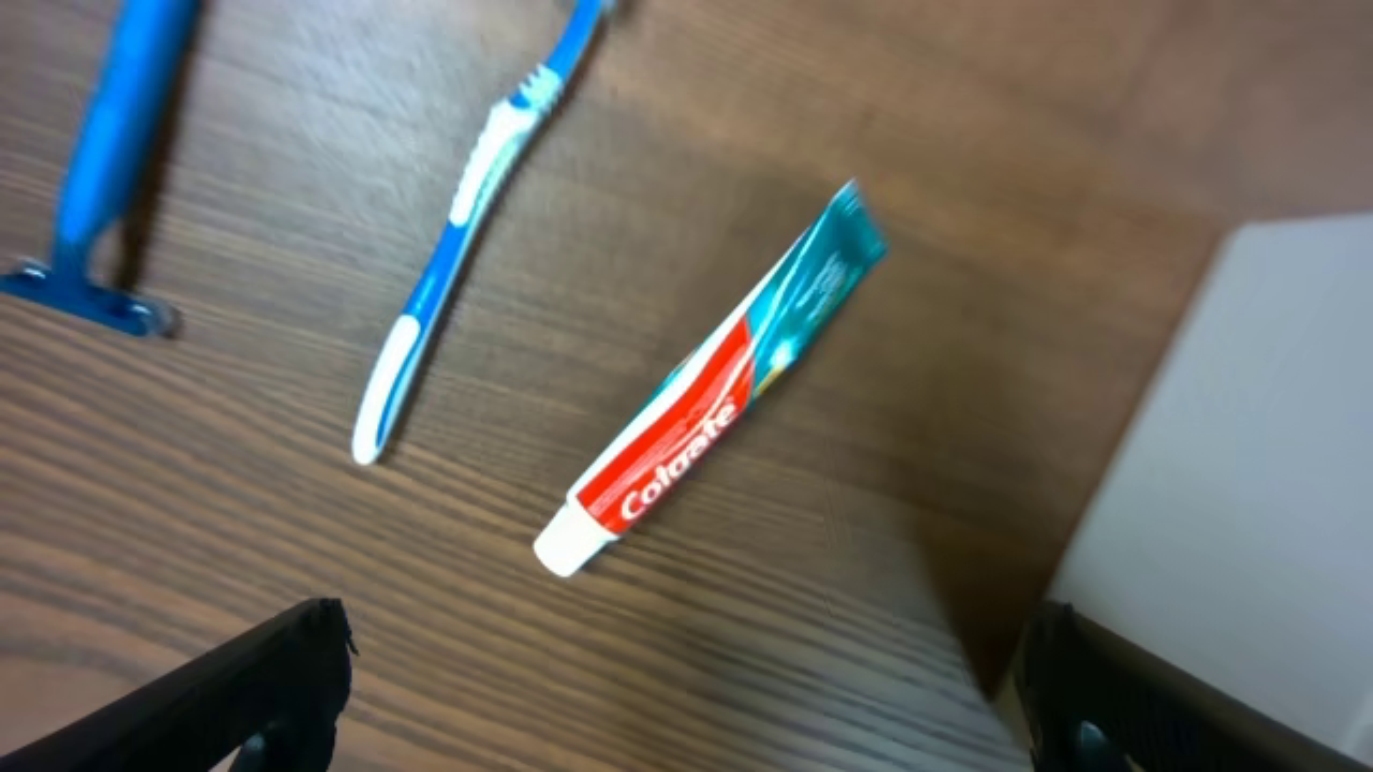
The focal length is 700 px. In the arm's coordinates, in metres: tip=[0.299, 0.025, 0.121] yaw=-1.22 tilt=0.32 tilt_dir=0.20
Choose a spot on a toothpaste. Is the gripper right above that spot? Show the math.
Toothpaste: pixel (709, 419)
Spot straight below the gripper: (665, 452)
Error right in the picture: about 0.012 m
Error up in the picture: about 0.010 m
Picture right, in the arm's axes = (cos(yaw), sin(yaw)) = (cos(-1.22), sin(-1.22)) = (0.344, -0.939)
Picture up, in the arm's axes = (-sin(yaw), cos(yaw)) = (0.939, 0.344)
Move = error right * picture right + error up * picture up = 0.012 * (0.344, -0.939) + 0.010 * (0.939, 0.344) = (0.014, -0.008) m
New position = tip + move = (0.299, 0.025) + (0.014, -0.008) = (0.313, 0.017) m
Distance to move = sqrt(0.014^2 + (-0.008)^2) = 0.016 m
Lined up (within 0.02 m)? 0.016 < 0.02, so yes
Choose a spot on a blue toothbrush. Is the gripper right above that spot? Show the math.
Blue toothbrush: pixel (464, 236)
Spot straight below the gripper: (665, 452)
Error right in the picture: about -0.059 m
Error up in the picture: about 0.062 m
Picture right, in the arm's axes = (cos(yaw), sin(yaw)) = (cos(-1.22), sin(-1.22)) = (0.344, -0.939)
Picture up, in the arm's axes = (-sin(yaw), cos(yaw)) = (0.939, 0.344)
Move = error right * picture right + error up * picture up = -0.059 * (0.344, -0.939) + 0.062 * (0.939, 0.344) = (0.038, 0.077) m
New position = tip + move = (0.299, 0.025) + (0.038, 0.077) = (0.337, 0.102) m
Distance to move = sqrt(0.038^2 + 0.077^2) = 0.086 m
Lined up (within 0.02 m)? 0.086 >= 0.02, so no
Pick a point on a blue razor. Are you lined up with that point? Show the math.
Blue razor: pixel (108, 174)
Spot straight below the gripper: (665, 452)
Error right in the picture: about -0.154 m
Error up in the picture: about 0.078 m
Picture right, in the arm's axes = (cos(yaw), sin(yaw)) = (cos(-1.22), sin(-1.22)) = (0.344, -0.939)
Picture up, in the arm's axes = (-sin(yaw), cos(yaw)) = (0.939, 0.344)
Move = error right * picture right + error up * picture up = -0.154 * (0.344, -0.939) + 0.078 * (0.939, 0.344) = (0.020, 0.171) m
New position = tip + move = (0.299, 0.025) + (0.020, 0.171) = (0.319, 0.196) m
Distance to move = sqrt(0.020^2 + 0.171^2) = 0.172 m
Lined up (within 0.02 m)? 0.172 >= 0.02, so no
